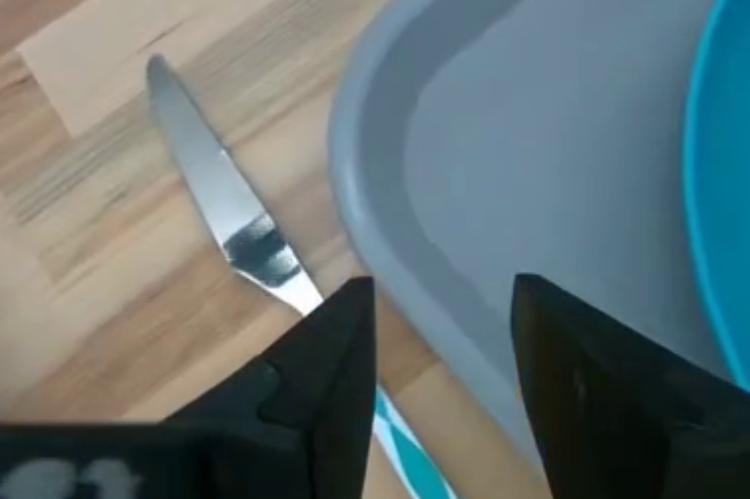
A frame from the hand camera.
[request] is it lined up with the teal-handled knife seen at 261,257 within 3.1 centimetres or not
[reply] no
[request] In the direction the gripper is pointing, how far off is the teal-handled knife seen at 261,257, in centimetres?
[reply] roughly 9.0 centimetres
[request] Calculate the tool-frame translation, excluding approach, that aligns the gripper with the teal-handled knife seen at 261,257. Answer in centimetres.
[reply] left: 5.2 centimetres, down: 3.4 centimetres
